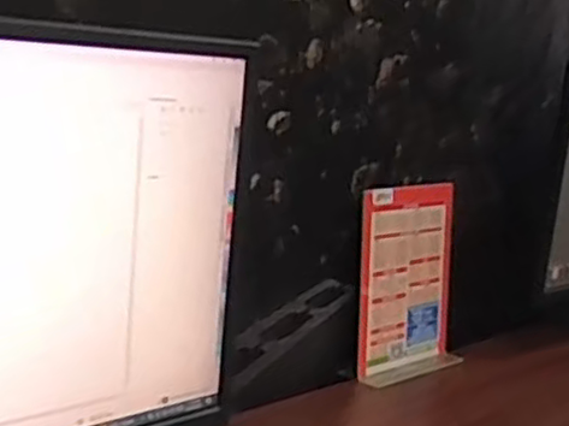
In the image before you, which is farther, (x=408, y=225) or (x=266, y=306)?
(x=408, y=225)

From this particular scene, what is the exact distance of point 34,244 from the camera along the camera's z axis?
509 mm

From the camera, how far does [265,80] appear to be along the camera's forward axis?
2.509 feet

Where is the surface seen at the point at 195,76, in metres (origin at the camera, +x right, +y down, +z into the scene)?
(-0.059, -0.091, 0.551)

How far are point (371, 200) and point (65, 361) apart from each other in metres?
0.437

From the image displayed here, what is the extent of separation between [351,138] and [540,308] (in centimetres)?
34.3

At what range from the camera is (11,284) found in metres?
0.504

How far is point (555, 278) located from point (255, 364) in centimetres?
39.9

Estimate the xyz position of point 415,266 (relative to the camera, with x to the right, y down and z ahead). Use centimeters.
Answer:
(15.2, 6.2, 95.2)

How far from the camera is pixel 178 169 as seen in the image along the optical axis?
0.561 m

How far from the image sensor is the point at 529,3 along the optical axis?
970 mm

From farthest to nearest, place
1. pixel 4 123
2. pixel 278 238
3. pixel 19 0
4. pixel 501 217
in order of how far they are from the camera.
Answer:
pixel 501 217 > pixel 278 238 > pixel 19 0 > pixel 4 123

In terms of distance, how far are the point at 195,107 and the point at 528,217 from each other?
572mm

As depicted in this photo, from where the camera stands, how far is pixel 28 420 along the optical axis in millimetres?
529

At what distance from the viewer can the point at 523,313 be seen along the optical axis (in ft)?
3.329

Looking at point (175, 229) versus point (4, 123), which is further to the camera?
point (175, 229)

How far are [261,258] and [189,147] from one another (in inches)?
11.15

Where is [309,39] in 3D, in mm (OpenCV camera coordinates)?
(24, -165, 785)

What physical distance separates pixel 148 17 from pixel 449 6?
0.375 m

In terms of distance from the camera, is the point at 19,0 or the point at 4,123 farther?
the point at 19,0

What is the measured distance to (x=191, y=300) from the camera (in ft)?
1.958

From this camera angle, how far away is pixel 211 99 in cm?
56.3

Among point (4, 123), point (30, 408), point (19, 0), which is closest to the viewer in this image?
point (4, 123)
